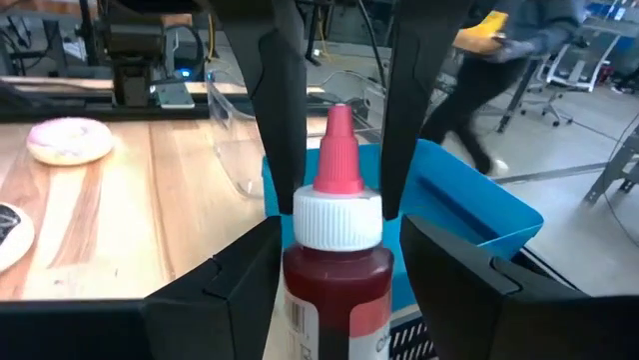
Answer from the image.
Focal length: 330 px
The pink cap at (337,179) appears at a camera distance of 9 cm.
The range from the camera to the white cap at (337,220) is 9 cm.
